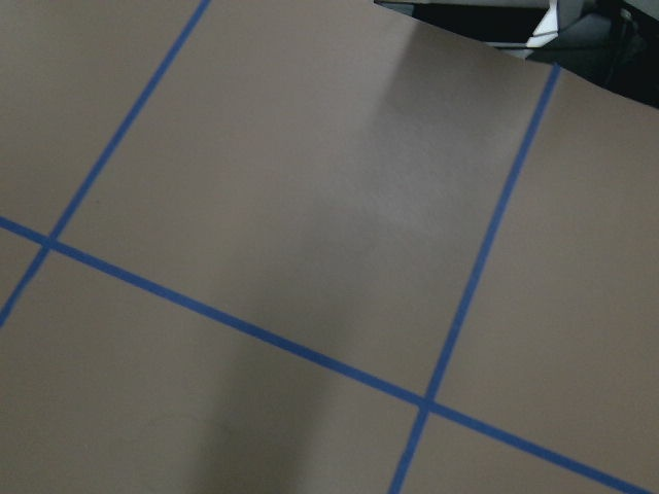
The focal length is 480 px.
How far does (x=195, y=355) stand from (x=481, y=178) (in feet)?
1.097

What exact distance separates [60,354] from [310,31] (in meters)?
0.423

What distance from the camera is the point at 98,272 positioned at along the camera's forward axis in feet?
1.517

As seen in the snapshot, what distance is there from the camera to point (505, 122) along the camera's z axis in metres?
0.508

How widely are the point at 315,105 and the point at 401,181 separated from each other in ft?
0.408

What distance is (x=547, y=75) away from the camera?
52.3 centimetres

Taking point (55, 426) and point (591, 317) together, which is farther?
point (591, 317)

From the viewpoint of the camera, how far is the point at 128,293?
1.501ft

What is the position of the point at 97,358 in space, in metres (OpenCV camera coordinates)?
(-0.217, 0.106, 0.442)

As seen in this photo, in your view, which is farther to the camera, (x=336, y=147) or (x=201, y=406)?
(x=336, y=147)

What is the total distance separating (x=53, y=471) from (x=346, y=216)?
0.353 m

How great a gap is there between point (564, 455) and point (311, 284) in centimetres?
27.6

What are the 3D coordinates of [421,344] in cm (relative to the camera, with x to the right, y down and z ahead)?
(8.7, 9.4, 44.9)

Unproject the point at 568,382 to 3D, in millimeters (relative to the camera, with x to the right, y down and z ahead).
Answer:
(222, 128, 441)

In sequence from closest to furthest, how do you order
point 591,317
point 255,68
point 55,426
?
1. point 55,426
2. point 591,317
3. point 255,68

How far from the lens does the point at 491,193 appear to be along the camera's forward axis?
19.19 inches

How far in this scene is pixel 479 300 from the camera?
1.508 ft

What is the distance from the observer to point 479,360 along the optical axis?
1.462ft

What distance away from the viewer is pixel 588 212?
483mm

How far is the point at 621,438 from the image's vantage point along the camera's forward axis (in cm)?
42.9

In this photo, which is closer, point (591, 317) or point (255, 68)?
point (591, 317)

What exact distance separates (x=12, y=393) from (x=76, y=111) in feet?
0.947

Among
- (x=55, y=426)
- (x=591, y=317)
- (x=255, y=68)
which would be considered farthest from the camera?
(x=255, y=68)
